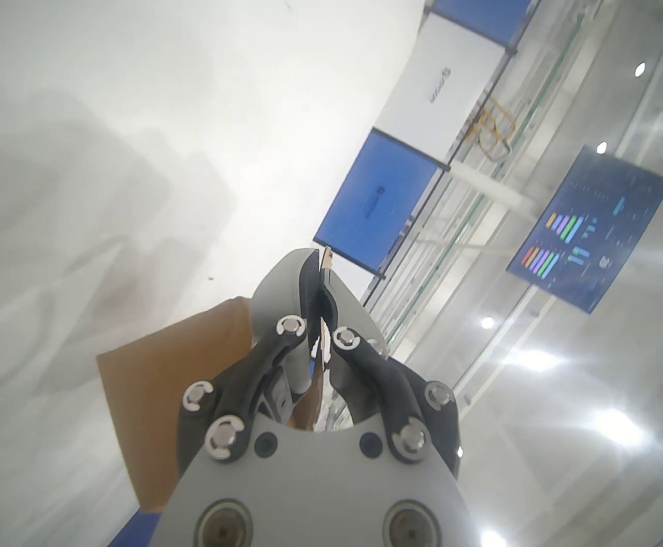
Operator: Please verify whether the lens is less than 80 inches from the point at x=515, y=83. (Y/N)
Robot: N.
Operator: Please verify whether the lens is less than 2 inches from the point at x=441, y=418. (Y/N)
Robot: N.
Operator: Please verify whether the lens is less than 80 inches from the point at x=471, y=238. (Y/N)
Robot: N.
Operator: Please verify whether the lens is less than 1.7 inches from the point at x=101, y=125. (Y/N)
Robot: N.
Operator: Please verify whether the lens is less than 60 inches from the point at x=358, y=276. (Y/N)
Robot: N.
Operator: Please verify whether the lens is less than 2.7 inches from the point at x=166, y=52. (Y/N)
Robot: N.
